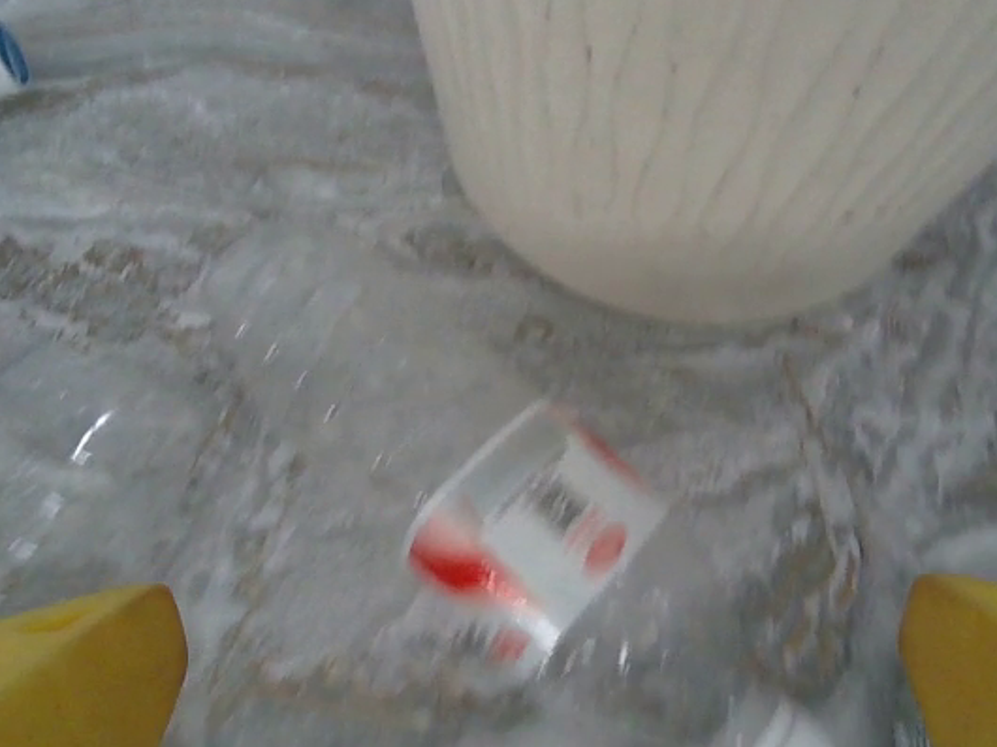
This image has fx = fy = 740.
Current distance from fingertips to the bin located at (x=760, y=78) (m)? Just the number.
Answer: 0.125
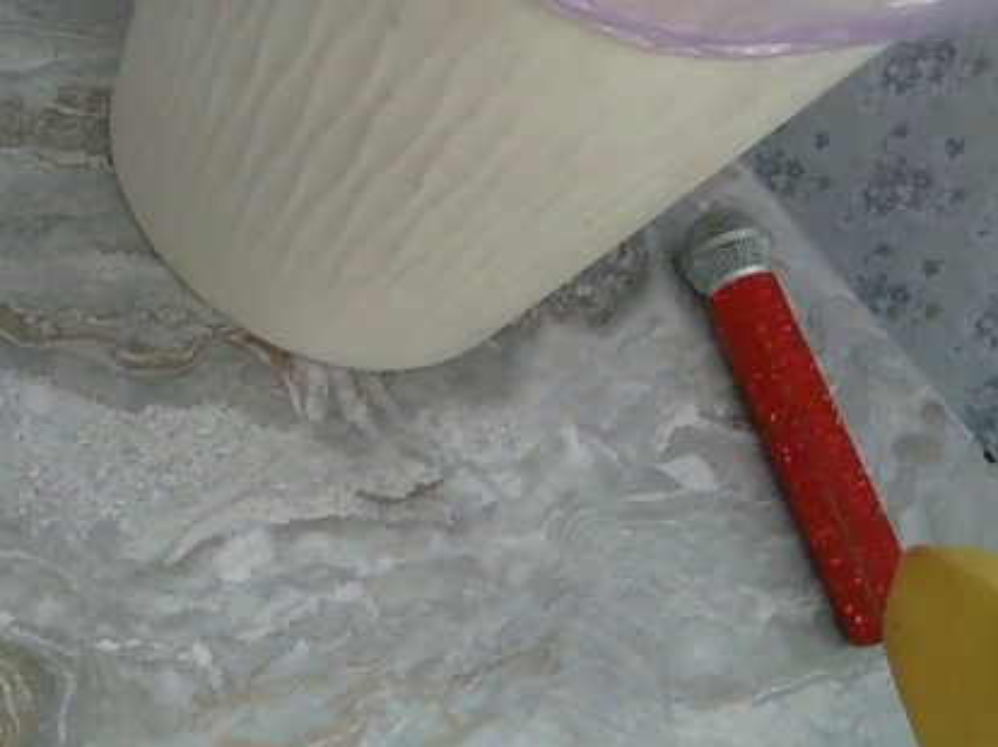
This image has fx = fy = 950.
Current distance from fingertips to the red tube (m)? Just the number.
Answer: 0.432
